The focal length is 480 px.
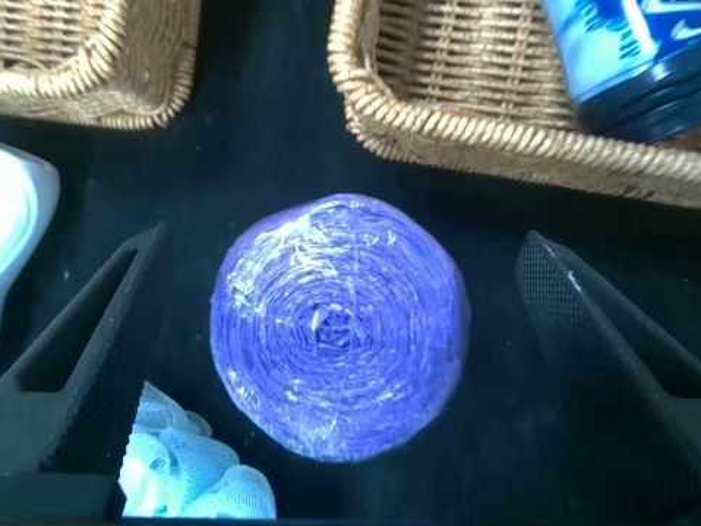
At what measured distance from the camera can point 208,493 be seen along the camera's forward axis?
153 mm

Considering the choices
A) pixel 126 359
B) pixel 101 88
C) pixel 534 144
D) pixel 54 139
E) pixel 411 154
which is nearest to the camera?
pixel 126 359

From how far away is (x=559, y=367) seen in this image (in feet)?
0.36

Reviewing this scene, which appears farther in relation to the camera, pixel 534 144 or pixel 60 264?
pixel 60 264

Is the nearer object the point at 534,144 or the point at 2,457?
the point at 2,457

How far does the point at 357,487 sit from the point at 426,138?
0.16m

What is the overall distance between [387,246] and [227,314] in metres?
0.04

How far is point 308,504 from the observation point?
0.752 ft

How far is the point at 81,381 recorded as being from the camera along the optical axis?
77mm

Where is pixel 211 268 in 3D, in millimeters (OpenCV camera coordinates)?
(-67, 3, 224)

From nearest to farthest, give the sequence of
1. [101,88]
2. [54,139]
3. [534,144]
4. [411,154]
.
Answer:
1. [534,144]
2. [101,88]
3. [411,154]
4. [54,139]

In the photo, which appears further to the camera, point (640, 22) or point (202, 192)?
point (202, 192)

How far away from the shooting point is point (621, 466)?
0.289 feet

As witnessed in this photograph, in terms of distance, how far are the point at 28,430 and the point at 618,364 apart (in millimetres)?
99

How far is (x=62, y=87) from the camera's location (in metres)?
0.15

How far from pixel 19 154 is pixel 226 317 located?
16.1cm

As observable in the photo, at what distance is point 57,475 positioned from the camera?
6.1 cm

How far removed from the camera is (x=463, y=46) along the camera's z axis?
0.21 m

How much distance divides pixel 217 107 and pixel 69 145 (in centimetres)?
7.8

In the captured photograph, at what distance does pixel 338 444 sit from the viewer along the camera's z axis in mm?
115

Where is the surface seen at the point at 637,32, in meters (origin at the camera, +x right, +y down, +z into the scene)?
(0.094, -0.076, 0.165)

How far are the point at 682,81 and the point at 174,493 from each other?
212 millimetres

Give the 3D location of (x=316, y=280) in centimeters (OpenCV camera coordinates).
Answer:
(-0.8, 0.4, 11.2)
